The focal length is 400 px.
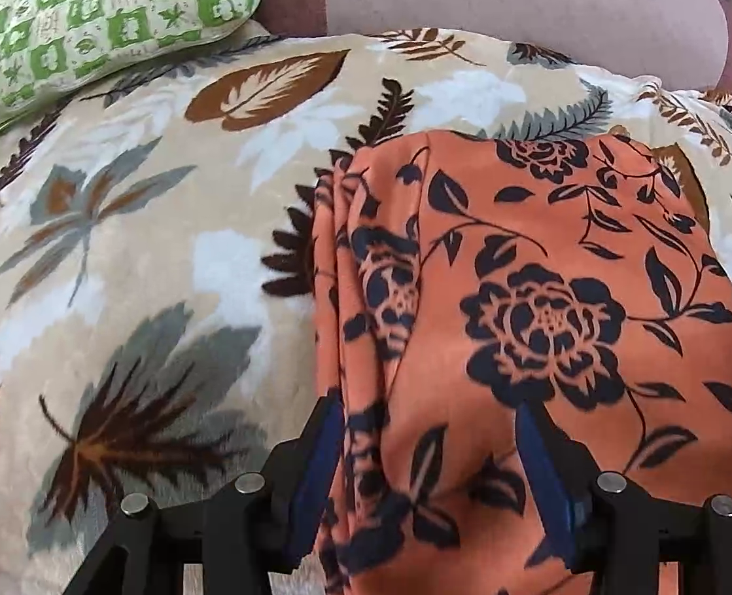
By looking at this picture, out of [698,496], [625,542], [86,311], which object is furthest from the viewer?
[86,311]

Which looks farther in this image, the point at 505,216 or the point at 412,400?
the point at 505,216

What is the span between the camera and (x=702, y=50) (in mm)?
369

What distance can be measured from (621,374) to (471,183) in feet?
0.383

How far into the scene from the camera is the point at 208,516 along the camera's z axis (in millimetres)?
67

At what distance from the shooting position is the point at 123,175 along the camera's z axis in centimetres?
26.3

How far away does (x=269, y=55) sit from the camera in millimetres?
360

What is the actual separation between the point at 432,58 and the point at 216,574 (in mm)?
432

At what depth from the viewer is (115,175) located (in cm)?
26.2

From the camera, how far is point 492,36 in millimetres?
411

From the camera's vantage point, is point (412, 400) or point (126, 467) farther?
point (126, 467)

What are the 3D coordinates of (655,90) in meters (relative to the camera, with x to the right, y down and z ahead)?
(0.339, -0.258, 0.345)

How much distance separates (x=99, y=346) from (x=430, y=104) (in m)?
0.302

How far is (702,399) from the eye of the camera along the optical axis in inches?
5.09

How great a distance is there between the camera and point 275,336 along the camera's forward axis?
7.81 inches

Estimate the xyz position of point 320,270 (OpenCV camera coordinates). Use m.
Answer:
(-0.022, -0.013, 0.190)

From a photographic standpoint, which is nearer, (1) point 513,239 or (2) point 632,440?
(2) point 632,440

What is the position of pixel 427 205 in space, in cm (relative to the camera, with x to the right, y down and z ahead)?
(2.8, -4.3, 18.2)

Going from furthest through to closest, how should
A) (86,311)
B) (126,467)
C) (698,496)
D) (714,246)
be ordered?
(714,246), (86,311), (126,467), (698,496)

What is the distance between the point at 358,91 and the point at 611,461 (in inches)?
12.88

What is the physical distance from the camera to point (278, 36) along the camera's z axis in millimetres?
399

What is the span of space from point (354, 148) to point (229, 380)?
18.1cm

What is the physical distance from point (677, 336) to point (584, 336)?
0.055 metres
